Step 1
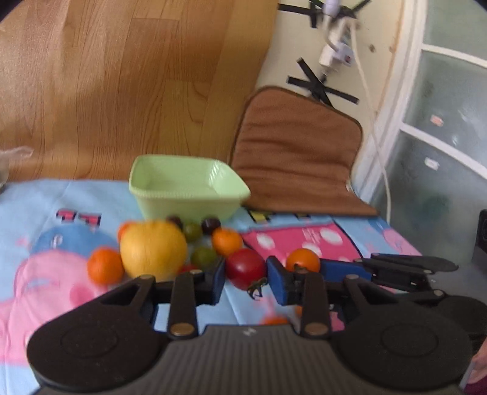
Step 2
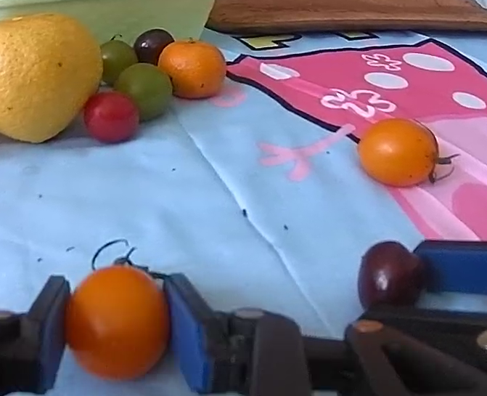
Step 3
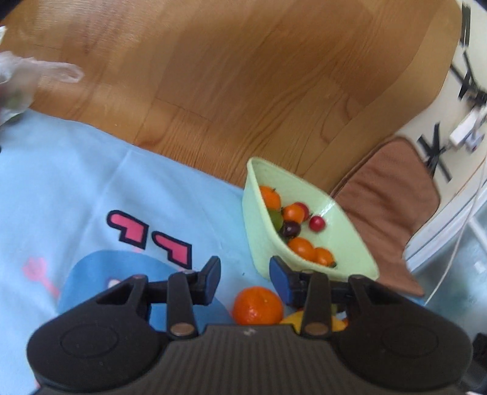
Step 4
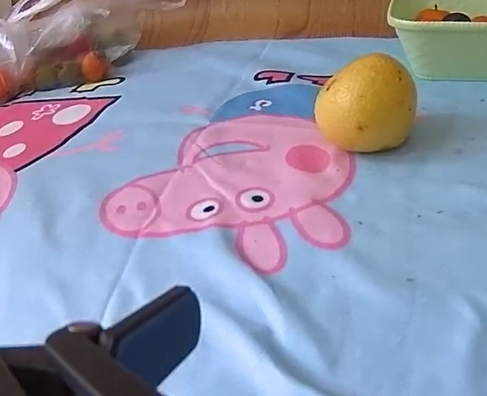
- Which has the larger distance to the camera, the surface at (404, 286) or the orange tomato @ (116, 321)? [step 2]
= surface at (404, 286)
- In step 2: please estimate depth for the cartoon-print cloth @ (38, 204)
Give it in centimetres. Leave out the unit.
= 20.3
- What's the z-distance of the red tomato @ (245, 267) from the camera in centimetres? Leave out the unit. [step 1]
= 14.2
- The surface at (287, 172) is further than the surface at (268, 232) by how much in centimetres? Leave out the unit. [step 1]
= 19.7
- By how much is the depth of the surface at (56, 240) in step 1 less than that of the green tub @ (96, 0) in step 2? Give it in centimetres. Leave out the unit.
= 9.3
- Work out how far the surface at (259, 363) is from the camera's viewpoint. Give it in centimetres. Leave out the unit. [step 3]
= 4.6
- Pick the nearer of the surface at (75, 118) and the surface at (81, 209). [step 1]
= surface at (81, 209)
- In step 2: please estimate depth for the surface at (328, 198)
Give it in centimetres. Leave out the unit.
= 22.2
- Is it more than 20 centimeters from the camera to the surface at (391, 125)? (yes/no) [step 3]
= Yes.
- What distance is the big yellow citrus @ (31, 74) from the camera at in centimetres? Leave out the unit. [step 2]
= 21.1
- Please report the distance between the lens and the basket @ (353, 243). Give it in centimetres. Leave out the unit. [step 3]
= 28.9
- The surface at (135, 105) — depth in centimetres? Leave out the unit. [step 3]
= 25.2
